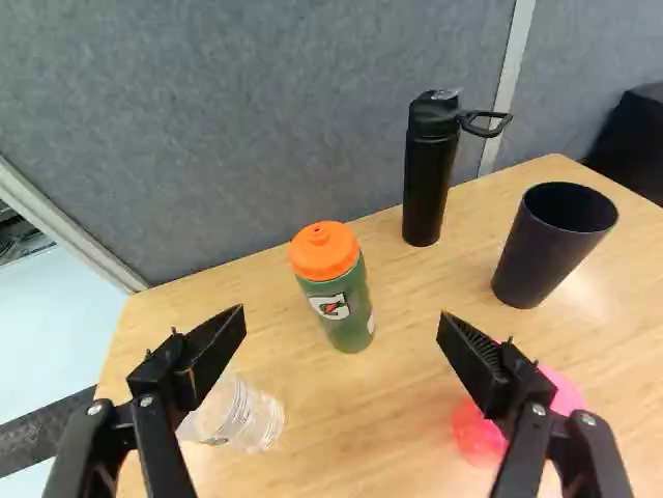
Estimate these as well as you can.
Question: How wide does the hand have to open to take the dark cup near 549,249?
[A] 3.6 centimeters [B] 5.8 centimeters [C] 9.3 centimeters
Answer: C

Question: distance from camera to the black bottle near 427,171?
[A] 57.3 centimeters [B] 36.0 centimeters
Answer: B

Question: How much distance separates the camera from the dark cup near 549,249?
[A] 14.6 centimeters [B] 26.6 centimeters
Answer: B

